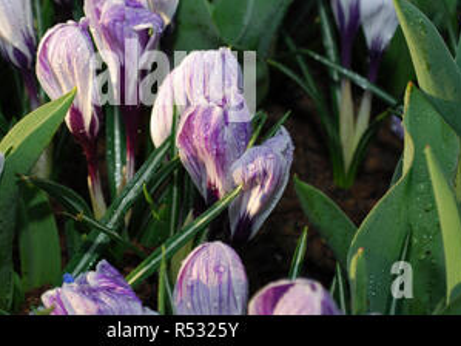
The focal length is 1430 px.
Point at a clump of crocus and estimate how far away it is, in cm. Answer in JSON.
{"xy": [358, 13], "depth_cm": 66.2}
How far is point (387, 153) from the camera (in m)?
0.722
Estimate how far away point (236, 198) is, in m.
0.548
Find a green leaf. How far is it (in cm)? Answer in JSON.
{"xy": [8, 192], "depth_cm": 56.2}
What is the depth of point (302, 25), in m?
0.765
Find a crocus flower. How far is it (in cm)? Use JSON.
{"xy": [67, 76], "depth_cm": 56.2}
